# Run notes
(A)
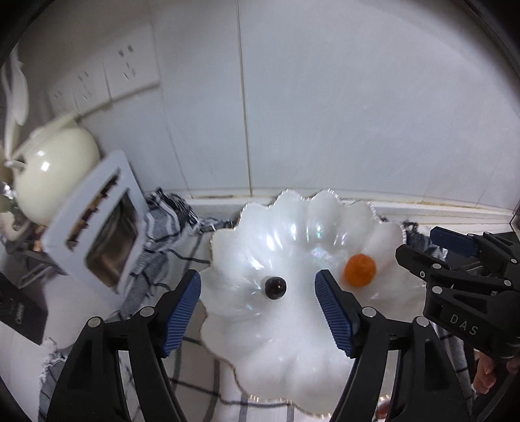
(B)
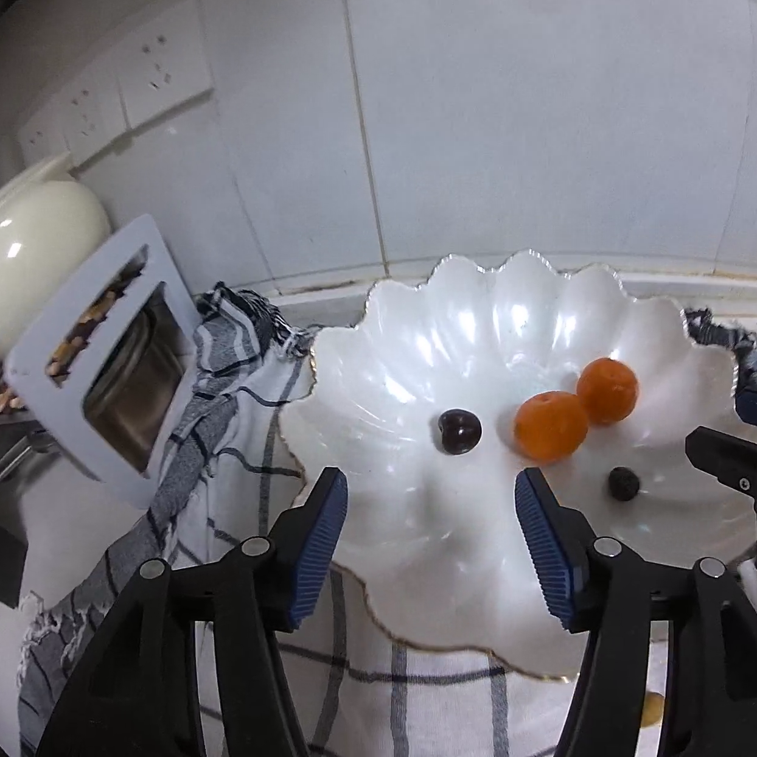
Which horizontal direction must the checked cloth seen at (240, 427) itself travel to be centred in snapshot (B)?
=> Right
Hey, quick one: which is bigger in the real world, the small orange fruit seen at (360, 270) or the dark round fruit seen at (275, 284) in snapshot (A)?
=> The small orange fruit
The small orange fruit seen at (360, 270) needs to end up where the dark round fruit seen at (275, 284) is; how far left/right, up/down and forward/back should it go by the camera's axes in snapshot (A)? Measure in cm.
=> Left by 11.1cm, then down by 1.4cm, then forward by 0.4cm
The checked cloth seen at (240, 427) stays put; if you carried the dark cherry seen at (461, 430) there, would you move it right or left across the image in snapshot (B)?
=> Left
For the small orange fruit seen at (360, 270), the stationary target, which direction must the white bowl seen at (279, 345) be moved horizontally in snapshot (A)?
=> Right
